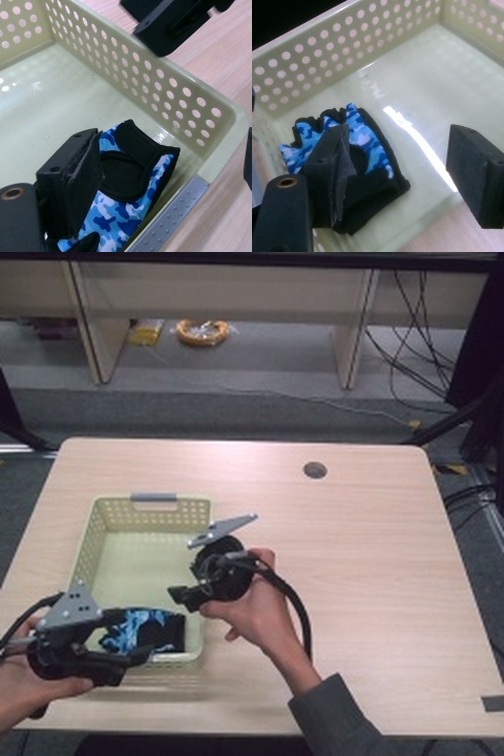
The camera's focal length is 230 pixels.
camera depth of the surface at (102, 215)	17.4 cm
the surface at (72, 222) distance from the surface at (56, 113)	20.3 cm
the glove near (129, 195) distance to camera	17.6 cm
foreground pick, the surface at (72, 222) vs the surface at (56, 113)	the surface at (72, 222)
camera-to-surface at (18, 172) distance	22.5 cm
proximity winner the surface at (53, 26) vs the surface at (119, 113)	the surface at (119, 113)
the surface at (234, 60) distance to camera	30.9 cm
